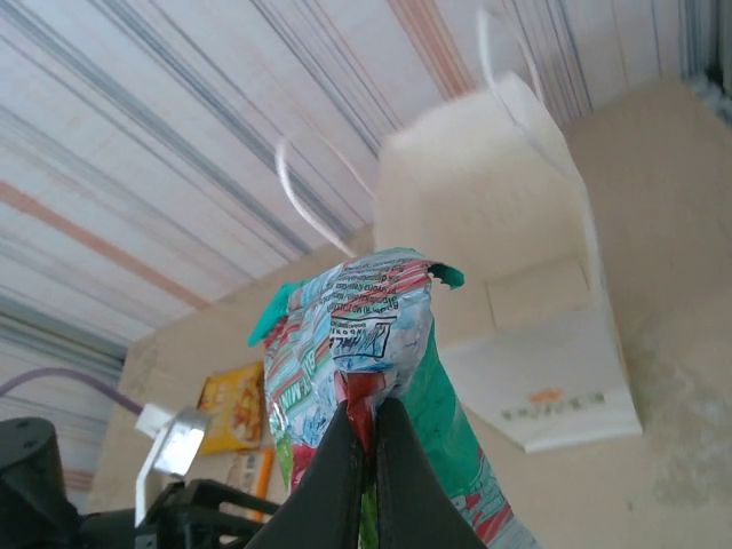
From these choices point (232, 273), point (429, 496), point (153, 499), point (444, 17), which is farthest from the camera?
point (232, 273)

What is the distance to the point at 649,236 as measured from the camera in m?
0.49

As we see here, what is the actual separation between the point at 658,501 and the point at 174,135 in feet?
2.19

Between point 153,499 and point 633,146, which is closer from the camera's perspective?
point 153,499

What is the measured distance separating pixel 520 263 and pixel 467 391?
271mm

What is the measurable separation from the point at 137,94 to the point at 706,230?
66.4cm

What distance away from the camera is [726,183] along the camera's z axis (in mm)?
472

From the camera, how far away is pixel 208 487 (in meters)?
0.34

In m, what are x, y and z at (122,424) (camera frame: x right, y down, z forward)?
(-0.466, 0.297, 0.868)

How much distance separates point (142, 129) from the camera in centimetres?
59.3

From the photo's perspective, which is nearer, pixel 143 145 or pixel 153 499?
pixel 153 499

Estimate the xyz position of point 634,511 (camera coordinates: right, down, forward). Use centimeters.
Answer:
(23.1, 20.5, 38.1)

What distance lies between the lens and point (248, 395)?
68.5cm

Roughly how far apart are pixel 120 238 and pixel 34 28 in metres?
0.34

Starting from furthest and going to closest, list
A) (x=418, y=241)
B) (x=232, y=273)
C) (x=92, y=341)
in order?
1. (x=92, y=341)
2. (x=232, y=273)
3. (x=418, y=241)

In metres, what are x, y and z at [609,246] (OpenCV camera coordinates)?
(0.279, -0.029, 0.508)

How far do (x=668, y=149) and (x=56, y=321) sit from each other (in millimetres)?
1088

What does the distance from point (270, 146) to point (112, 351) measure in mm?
674

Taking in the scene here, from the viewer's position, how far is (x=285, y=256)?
31.90 inches

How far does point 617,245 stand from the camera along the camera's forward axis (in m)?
0.50

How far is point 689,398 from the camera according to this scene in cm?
39.8

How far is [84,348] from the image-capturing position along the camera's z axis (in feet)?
3.16

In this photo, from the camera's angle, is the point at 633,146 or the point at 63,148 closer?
the point at 633,146
